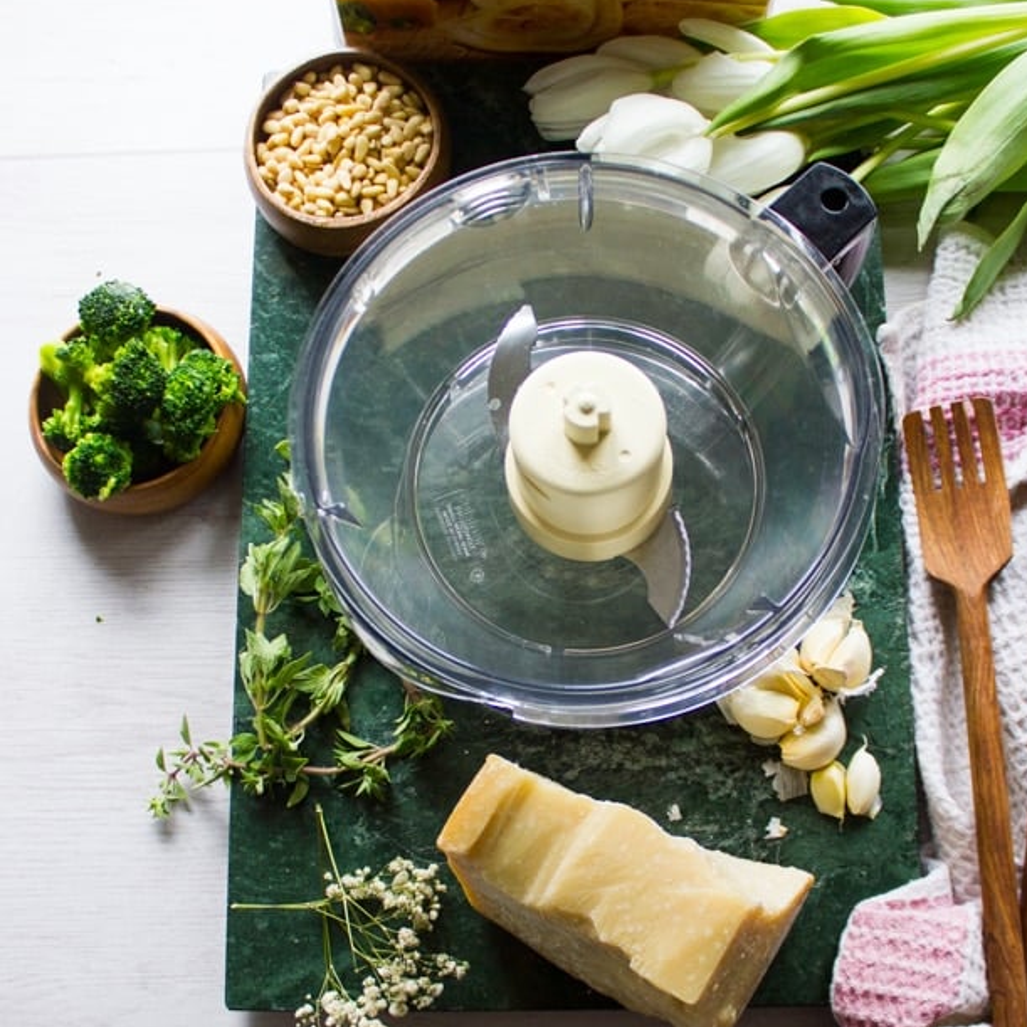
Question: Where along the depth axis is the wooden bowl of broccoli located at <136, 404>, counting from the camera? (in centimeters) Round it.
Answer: 91

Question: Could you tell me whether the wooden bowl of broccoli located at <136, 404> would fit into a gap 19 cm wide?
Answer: Yes

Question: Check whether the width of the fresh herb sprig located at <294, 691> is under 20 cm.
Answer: Yes

